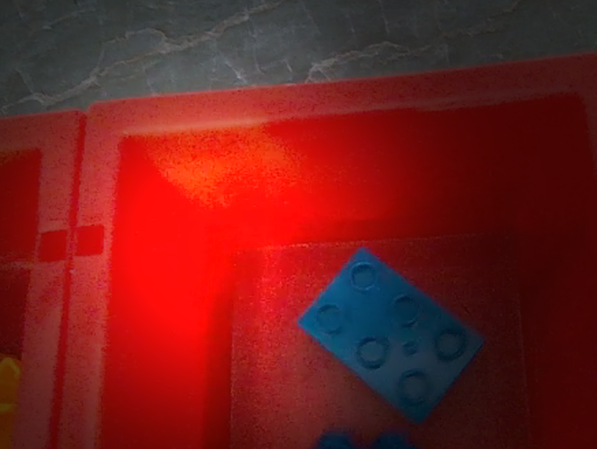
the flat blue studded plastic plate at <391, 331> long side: 5 cm
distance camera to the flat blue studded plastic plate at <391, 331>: 15 cm
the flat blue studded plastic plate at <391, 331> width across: 3 cm
